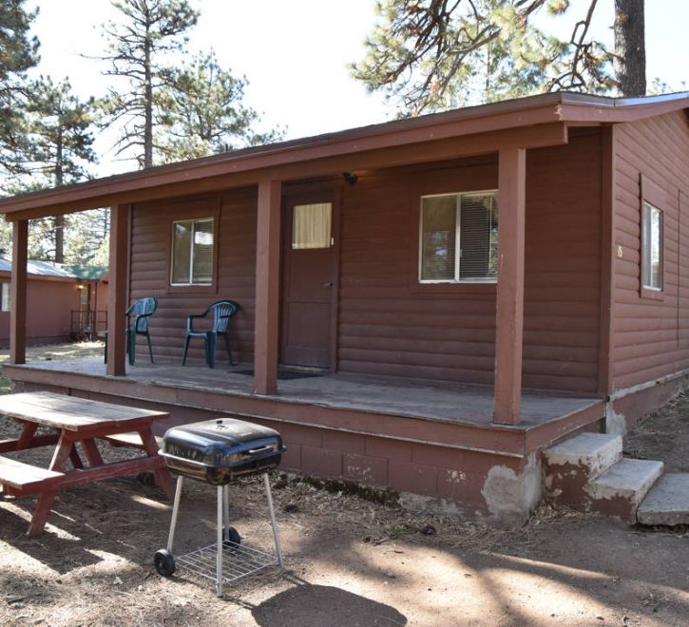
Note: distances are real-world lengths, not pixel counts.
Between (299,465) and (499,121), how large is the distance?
267 cm

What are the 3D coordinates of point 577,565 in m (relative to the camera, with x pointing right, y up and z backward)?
(1.14, -1.23, -3.14)

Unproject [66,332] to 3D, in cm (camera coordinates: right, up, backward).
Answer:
(-829, -58, -1916)

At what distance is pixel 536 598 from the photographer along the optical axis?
2.81 metres

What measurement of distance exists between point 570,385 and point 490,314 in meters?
0.91

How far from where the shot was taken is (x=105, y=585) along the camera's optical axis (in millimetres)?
2883

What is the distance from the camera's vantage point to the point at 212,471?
106 inches

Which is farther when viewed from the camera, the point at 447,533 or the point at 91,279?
the point at 91,279

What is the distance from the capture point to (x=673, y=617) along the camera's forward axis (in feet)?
8.57

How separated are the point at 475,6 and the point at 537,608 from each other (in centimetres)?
1005

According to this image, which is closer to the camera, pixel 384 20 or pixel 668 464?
pixel 668 464

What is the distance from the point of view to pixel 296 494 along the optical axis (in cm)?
437

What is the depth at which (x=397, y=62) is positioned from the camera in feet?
36.7

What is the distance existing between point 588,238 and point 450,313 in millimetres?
1362

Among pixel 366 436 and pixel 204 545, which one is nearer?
pixel 204 545

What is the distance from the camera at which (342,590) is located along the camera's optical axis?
2.90 m

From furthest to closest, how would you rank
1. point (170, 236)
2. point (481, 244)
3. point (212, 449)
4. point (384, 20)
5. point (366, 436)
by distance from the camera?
point (384, 20)
point (170, 236)
point (481, 244)
point (366, 436)
point (212, 449)

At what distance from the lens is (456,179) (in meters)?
5.86

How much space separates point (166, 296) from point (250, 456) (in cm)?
582

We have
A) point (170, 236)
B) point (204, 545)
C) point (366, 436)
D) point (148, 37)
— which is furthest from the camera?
point (148, 37)

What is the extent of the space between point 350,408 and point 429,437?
2.02ft

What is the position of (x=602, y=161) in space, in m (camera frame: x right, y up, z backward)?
(2.04, 1.20, -5.09)

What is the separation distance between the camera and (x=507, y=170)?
148 inches
